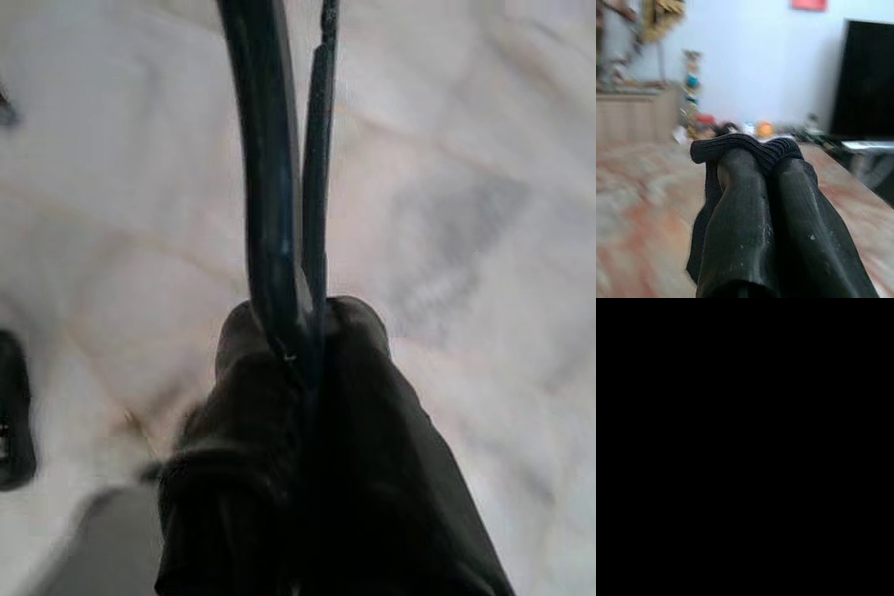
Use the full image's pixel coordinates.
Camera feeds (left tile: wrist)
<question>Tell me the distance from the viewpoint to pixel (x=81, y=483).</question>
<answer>60.1 cm</answer>
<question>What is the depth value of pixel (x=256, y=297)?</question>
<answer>6.2 cm</answer>
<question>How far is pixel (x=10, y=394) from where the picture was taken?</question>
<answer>58.6 cm</answer>
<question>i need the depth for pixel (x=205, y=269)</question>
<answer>62.8 cm</answer>
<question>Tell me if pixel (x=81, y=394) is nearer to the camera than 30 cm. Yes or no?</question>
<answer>no</answer>
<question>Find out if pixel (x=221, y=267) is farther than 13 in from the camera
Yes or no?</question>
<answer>yes</answer>
